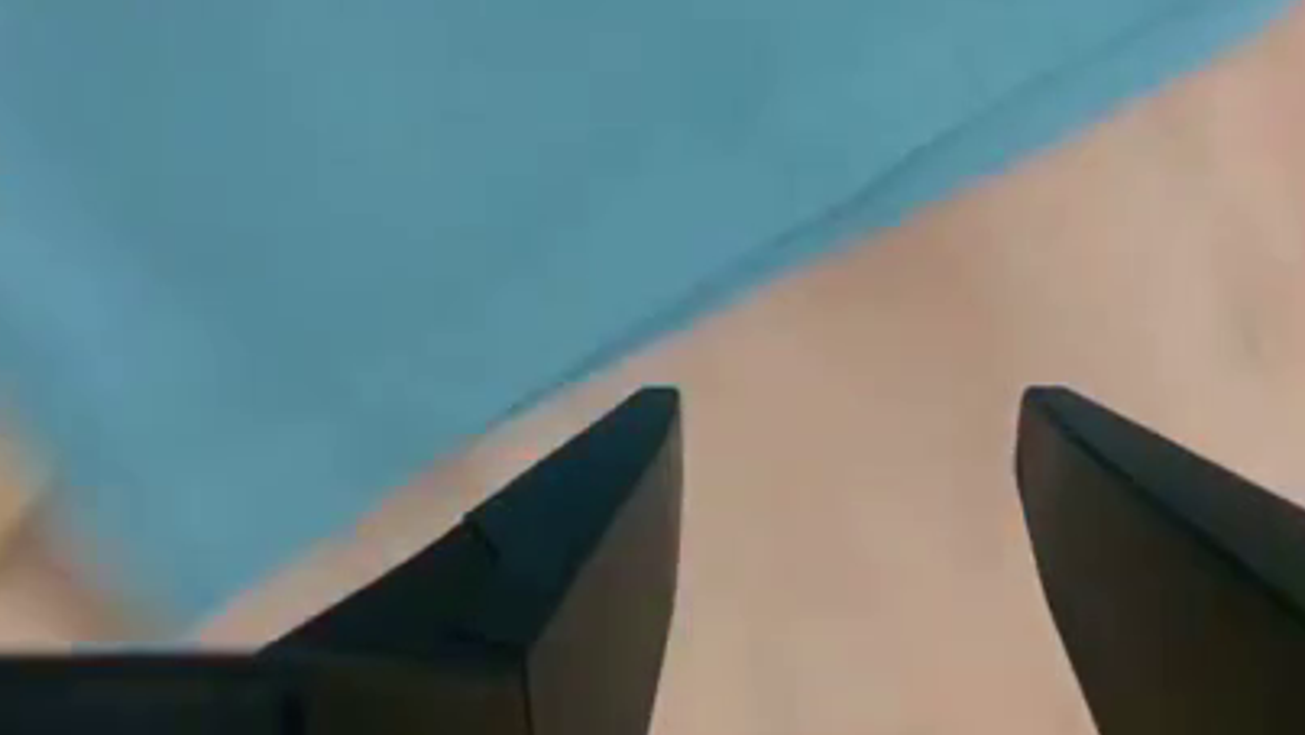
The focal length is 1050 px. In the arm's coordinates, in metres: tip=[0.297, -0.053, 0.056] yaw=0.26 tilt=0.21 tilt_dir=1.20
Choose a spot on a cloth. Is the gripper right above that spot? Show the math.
Cloth: at (344, 14)
Going straight down, the gripper lands at: (769, 285)
Gap right in the picture ≈ -0.064 m
Gap up in the picture ≈ 0.043 m
Picture right, in the arm's axes = (cos(yaw), sin(yaw)) = (cos(0.26), sin(0.26)) = (0.966, 0.257)
Picture up, in the arm's axes = (-sin(yaw), cos(yaw)) = (-0.257, 0.966)
Move = gap right * picture right + gap up * picture up = -0.064 * (0.966, 0.257) + 0.043 * (-0.257, 0.966) = (-0.073, 0.025) m
Target = tip + move = (0.297, -0.053) + (-0.073, 0.025) = (0.224, -0.028) m
Distance to move = sqrt((-0.073)^2 + 0.025^2) = 0.077 m
Lined up (within 0.02 m)? 0.077 >= 0.02, so no
